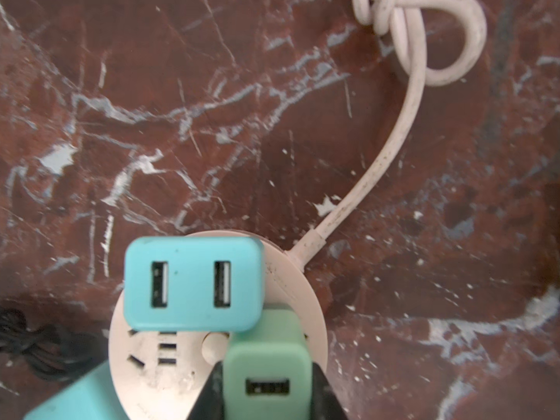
what length is the teal cube adapter at x=194, y=282
No need to be exact. Reply in plain English.
close to 4 cm
